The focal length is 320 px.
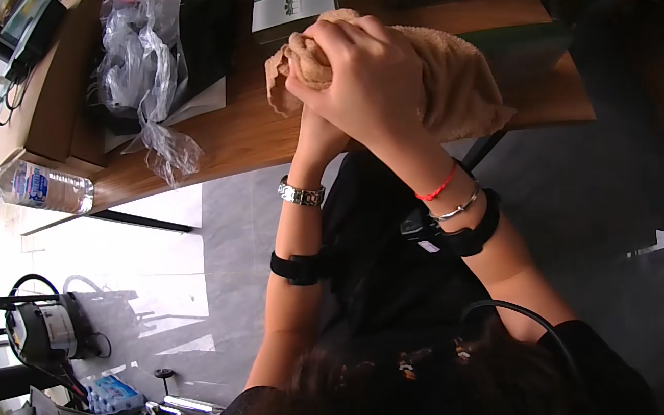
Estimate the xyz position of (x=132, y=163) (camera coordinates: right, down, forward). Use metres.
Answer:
(-0.310, -0.070, 0.414)

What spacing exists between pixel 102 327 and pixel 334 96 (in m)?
1.824

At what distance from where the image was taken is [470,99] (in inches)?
12.17

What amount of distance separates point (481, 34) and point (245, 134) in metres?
0.309

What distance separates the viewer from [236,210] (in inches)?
50.27

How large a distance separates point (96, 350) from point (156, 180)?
1571 millimetres

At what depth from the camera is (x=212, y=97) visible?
15.52 inches

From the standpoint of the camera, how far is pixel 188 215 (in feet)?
4.051

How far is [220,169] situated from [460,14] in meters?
0.408

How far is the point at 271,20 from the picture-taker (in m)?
0.323

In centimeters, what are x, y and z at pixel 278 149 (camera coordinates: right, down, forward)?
(-6.7, -7.2, 38.2)

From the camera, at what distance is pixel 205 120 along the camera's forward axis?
41.3cm

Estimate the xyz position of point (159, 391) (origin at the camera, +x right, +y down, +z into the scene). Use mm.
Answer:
(-834, 851, 1131)

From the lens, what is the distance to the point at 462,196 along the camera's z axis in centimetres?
27.7

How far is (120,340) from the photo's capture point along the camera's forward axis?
1229 mm

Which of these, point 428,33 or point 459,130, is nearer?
point 428,33

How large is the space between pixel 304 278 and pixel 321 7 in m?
0.317

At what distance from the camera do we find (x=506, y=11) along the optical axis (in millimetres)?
362

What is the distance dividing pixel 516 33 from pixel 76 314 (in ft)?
6.868
